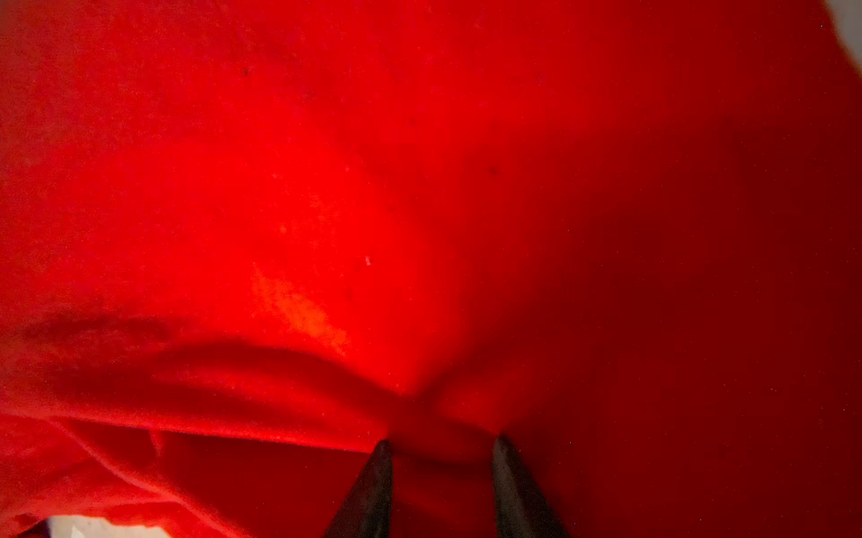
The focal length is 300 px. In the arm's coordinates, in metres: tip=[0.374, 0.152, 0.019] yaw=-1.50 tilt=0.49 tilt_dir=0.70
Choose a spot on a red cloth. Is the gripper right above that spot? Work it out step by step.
Red cloth: at (435, 225)
Spot straight below the gripper: (437, 445)
Offset right in the picture ~ 0.002 m
Offset up in the picture ~ 0.065 m
Picture right, in the arm's axes = (cos(yaw), sin(yaw)) = (cos(-1.50), sin(-1.50)) = (0.071, -0.997)
Picture up, in the arm's axes = (-sin(yaw), cos(yaw)) = (0.997, 0.071)
Move = offset right * picture right + offset up * picture up = 0.002 * (0.071, -0.997) + 0.065 * (0.997, 0.071) = (0.065, 0.003) m
New position = tip + move = (0.374, 0.152) + (0.065, 0.003) = (0.439, 0.155) m
Distance to move = sqrt(0.065**2 + 0.003**2) = 0.065 m
Lined up (within 0.02 m)? 0.065 >= 0.02, so no
